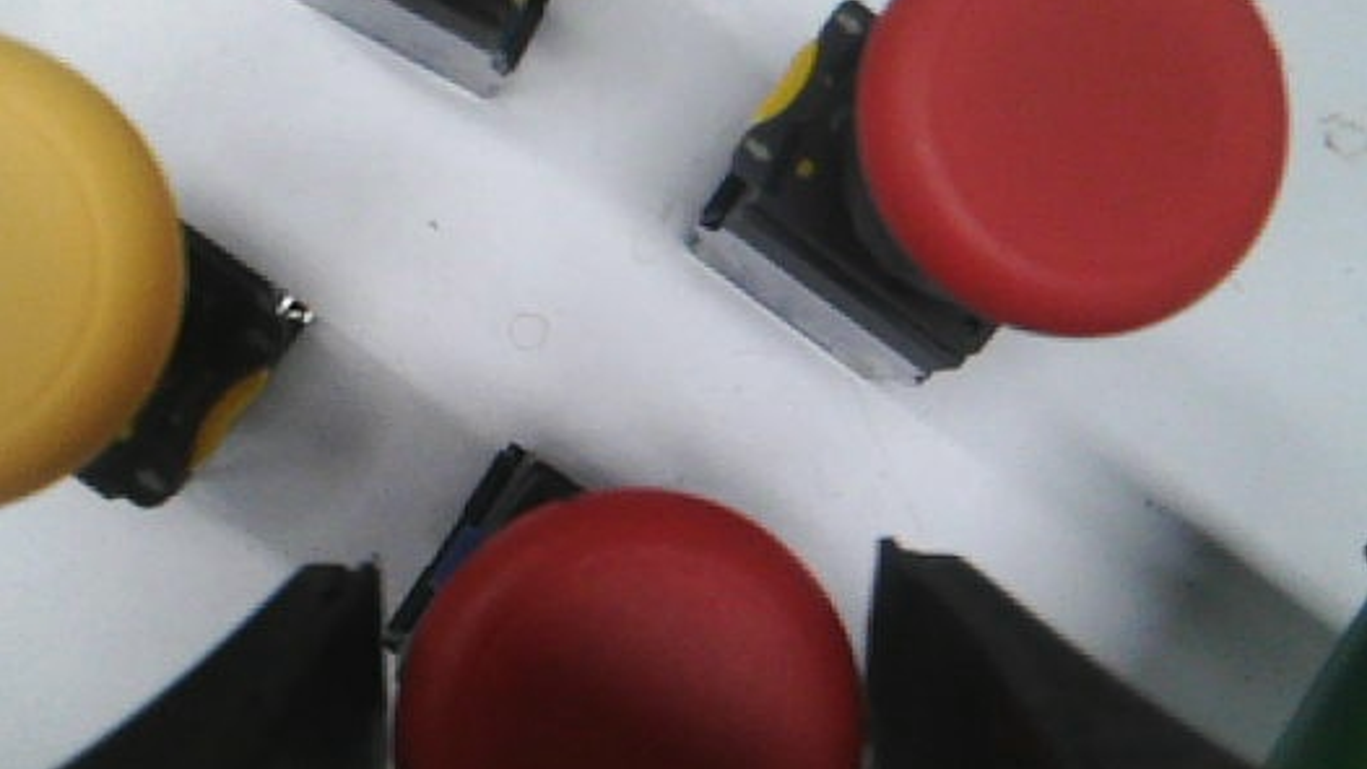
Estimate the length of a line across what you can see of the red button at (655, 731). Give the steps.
True size ≈ 3.8 cm
Endpoints: (396, 731), (861, 731)
Apparent size = 861 − 396 = 465 px
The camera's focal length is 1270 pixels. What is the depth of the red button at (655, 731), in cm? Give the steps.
Depth = focal length × true size / apparent size = 1270 × 3.8 / 465 = 10.4 cm
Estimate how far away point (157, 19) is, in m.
0.174
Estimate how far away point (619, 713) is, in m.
0.101
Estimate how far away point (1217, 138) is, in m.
0.111
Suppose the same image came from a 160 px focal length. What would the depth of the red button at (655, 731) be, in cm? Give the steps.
Depth = focal length × true size / apparent size = 160 × 3.8 / 465 = 1.3 cm
